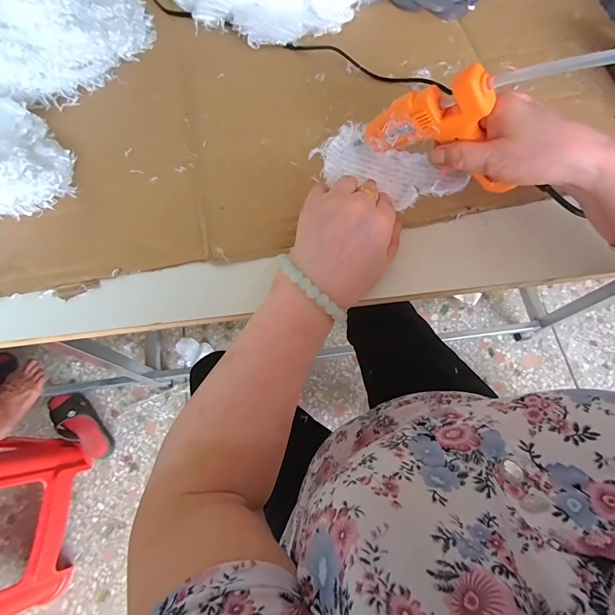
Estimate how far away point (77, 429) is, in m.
0.971
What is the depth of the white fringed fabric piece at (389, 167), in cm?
35.8
